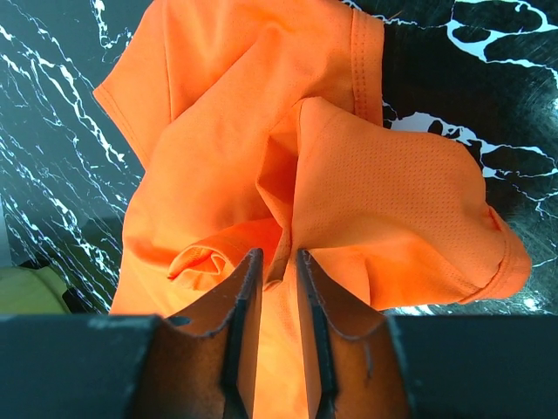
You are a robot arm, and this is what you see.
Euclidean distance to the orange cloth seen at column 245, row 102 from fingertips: 3.9 in
